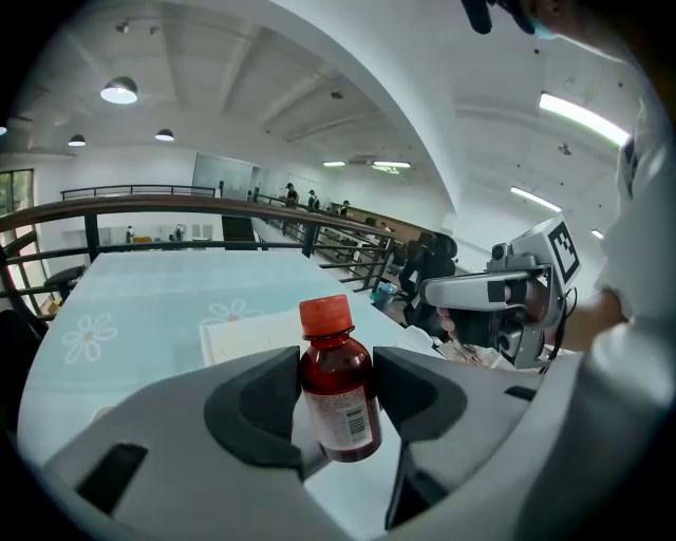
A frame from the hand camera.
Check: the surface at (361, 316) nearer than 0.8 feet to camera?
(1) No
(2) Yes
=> 1
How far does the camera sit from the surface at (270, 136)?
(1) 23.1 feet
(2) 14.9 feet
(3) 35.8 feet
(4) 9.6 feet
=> 2
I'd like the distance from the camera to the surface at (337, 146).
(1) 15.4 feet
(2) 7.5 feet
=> 1
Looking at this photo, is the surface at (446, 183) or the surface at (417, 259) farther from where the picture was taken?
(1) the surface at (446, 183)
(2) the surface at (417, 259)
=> 1
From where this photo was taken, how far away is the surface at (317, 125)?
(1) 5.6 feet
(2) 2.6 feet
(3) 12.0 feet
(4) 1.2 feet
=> 3
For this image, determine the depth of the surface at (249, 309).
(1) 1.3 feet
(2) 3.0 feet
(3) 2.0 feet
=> 1
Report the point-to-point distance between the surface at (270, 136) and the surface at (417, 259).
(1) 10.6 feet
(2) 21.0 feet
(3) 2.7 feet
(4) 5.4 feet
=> 2
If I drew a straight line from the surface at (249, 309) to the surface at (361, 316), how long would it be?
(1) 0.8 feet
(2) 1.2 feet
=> 2
